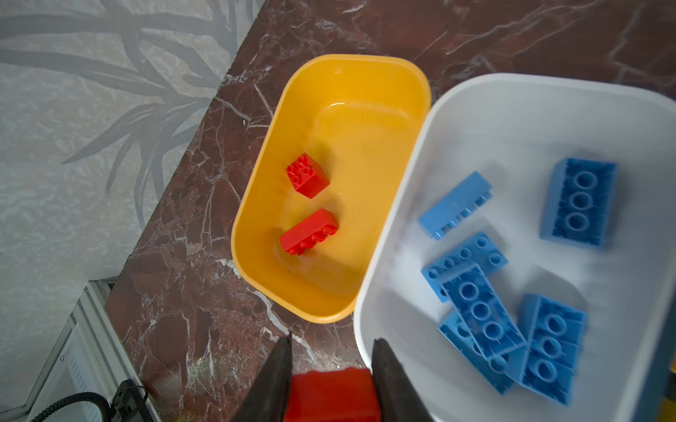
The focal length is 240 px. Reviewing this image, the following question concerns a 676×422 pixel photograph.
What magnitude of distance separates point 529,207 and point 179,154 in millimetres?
583

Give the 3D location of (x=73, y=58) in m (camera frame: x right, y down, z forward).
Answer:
(-0.359, -0.204, 0.333)

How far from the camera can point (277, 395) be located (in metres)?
0.07

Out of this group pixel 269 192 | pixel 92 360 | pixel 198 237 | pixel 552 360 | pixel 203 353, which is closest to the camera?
pixel 552 360

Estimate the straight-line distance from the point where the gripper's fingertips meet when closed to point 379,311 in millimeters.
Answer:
153

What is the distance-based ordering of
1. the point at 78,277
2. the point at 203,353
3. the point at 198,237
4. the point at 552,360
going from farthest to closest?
the point at 78,277 → the point at 198,237 → the point at 203,353 → the point at 552,360

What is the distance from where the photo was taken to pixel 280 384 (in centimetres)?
7.0

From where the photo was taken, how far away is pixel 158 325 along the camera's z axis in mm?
382

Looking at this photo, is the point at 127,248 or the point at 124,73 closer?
the point at 124,73

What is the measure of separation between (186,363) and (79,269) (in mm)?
315

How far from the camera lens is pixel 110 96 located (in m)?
0.38

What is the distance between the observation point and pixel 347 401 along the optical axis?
0.07 meters

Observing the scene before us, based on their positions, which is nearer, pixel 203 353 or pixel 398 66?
pixel 398 66

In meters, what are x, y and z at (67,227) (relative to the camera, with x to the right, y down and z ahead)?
(-0.458, 0.025, 0.415)

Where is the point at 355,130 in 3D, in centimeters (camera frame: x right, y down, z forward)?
(3.3, -9.6, 29.8)

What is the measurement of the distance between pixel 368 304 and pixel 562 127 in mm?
211

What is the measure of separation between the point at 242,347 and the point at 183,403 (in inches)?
5.01

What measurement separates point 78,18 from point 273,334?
0.47 m

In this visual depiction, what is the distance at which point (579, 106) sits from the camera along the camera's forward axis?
17.4 cm

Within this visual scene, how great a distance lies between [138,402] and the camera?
35.6cm

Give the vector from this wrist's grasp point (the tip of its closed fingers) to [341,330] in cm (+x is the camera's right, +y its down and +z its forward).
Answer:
(1.5, 7.4, 17.3)

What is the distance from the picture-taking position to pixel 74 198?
1.326 ft

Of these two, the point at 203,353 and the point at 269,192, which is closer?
the point at 269,192

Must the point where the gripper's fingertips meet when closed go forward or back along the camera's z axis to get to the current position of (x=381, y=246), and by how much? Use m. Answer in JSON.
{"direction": "forward", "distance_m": 0.101}

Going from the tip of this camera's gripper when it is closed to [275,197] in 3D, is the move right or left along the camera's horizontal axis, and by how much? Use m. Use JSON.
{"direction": "left", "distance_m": 0.067}

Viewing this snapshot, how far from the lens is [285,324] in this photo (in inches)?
11.61

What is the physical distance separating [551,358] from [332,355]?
19.1 cm
